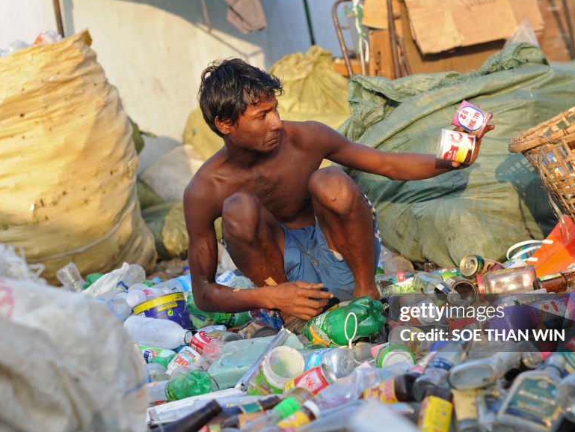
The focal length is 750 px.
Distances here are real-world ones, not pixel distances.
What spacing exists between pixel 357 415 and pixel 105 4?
588 centimetres

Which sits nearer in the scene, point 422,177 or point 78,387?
point 78,387

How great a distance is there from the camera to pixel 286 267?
3143 mm

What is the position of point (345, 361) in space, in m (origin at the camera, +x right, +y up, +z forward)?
(0.18, -0.44, 2.27)

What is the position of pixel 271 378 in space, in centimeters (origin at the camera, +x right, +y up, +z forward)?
(-4, -46, 215)

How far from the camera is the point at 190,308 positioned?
3.54m

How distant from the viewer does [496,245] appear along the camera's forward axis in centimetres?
336

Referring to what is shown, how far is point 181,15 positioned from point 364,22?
2.08 metres

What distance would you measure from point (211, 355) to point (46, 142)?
202 centimetres

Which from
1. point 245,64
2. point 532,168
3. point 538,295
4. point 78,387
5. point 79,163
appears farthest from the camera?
point 79,163

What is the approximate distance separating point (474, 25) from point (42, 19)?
10.7ft

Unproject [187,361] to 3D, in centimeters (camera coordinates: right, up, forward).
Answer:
(-36, -52, 268)

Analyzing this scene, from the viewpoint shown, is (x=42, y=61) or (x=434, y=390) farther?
(x=42, y=61)

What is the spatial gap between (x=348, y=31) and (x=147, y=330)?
234 inches

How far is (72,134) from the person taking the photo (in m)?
4.27

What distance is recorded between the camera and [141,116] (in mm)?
6508

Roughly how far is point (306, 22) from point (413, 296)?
5.75 metres

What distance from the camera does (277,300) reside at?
275 centimetres

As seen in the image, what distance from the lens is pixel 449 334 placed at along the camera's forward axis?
227 cm

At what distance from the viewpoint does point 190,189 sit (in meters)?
3.05

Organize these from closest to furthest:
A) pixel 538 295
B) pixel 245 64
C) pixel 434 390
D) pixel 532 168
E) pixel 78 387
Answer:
1. pixel 78 387
2. pixel 434 390
3. pixel 538 295
4. pixel 245 64
5. pixel 532 168

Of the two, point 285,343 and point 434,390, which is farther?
point 285,343

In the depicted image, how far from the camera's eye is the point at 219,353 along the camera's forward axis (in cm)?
268
